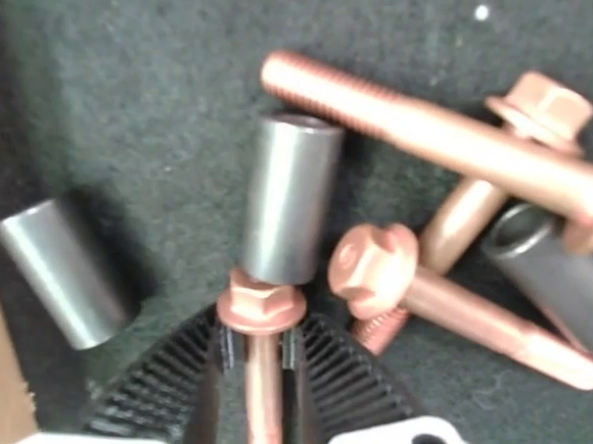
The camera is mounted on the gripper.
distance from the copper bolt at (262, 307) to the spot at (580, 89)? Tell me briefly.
Around 0.084 m.
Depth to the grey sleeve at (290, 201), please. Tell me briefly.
0.101 m from the camera.
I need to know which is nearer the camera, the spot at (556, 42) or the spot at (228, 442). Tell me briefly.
The spot at (556, 42) is the nearer one.
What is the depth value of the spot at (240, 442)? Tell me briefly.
Its depth is about 0.158 m.
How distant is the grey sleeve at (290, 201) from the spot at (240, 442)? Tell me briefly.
roughly 0.100 m
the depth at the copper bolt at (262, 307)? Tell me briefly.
The copper bolt at (262, 307) sits about 0.108 m away.
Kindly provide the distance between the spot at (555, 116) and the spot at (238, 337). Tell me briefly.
Estimated: 0.085 m.
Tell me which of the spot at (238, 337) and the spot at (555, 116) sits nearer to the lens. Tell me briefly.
Going with the spot at (555, 116).
